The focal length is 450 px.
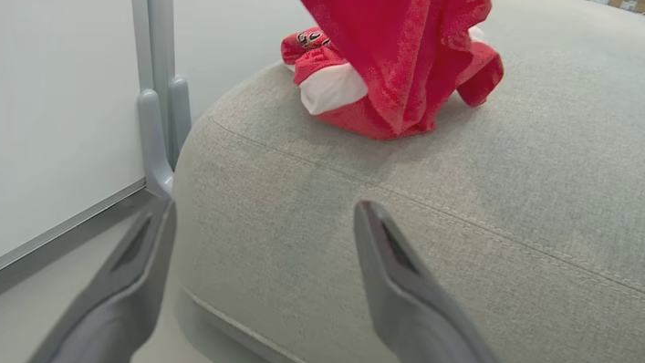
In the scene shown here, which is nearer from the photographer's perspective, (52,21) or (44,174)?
(52,21)

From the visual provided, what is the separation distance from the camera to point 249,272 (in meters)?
0.437

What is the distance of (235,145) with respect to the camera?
423 mm

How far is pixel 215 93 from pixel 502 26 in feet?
1.647

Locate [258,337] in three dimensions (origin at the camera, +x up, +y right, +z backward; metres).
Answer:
(-0.173, -0.069, -0.482)

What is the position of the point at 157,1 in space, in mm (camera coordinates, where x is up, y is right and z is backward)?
(277, -249, -647)

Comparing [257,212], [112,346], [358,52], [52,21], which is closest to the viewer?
[112,346]

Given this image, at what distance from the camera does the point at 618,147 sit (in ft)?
1.402

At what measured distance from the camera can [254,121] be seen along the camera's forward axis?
1.417 feet

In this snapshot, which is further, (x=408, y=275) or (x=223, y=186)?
(x=223, y=186)

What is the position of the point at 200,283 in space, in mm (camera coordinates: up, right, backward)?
(-116, -138, -491)

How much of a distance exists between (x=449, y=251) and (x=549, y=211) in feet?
0.260

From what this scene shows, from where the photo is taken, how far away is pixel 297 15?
3.349 feet

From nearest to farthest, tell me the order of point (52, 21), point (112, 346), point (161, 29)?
point (112, 346) < point (52, 21) < point (161, 29)

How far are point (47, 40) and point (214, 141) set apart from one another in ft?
0.920

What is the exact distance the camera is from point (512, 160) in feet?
1.289

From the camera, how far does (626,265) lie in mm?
336

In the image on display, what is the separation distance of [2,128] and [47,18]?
0.483 ft

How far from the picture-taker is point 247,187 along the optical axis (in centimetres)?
41.1

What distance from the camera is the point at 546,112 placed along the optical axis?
0.460 m

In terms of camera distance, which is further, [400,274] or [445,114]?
[445,114]

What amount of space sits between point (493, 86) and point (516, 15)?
17.90 inches

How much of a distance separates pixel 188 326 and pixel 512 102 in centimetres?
48.9
